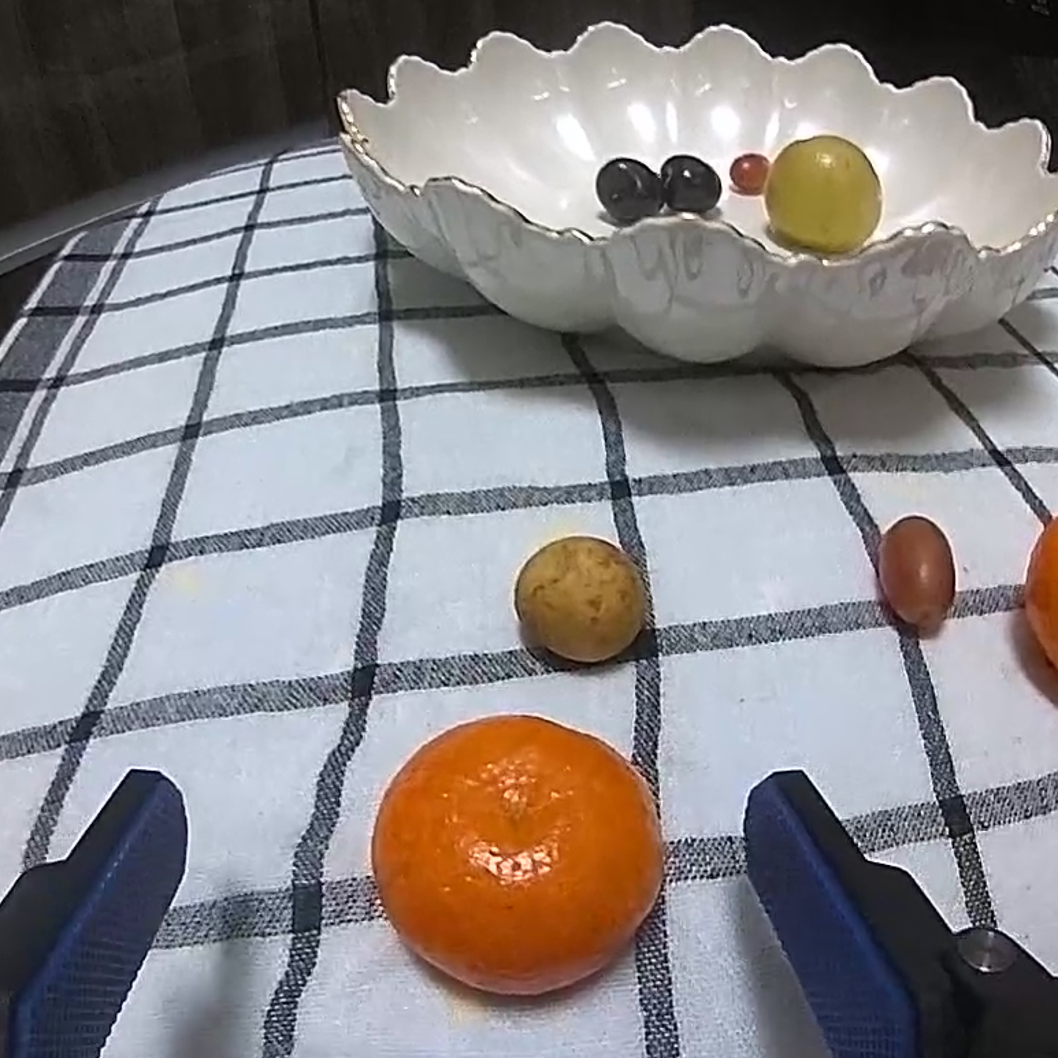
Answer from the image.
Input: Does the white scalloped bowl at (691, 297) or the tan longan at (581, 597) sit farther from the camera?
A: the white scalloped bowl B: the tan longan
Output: A
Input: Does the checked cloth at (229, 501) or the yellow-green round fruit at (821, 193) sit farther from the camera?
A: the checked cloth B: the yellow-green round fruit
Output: B
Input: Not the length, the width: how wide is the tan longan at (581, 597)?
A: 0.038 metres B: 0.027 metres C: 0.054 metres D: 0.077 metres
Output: B
